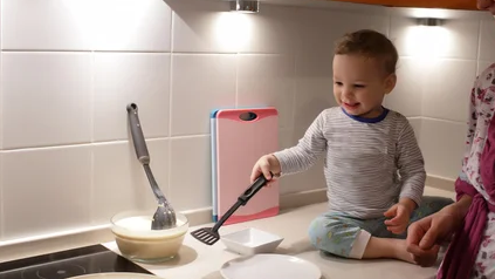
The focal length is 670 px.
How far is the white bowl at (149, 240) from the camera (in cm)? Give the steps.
Opposite edges: (110, 227), (187, 231)
Actual size ≈ 15.2 cm
Size in pixels = √((187 − 110)² + (231 − 227)²) = 77 px
Depth = focal length × actual size ÷ size in pixels = 670 × 15.2 ÷ 77 = 132.3 cm
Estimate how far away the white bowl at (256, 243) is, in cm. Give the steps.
Opposite edges: (225, 245), (282, 237)
Actual size ≈ 12.3 cm
Size in pixels = √((282 − 225)² + (245 − 237)²) = 58 px
Depth = focal length × actual size ÷ size in pixels = 670 × 12.3 ÷ 58 = 142.1 cm
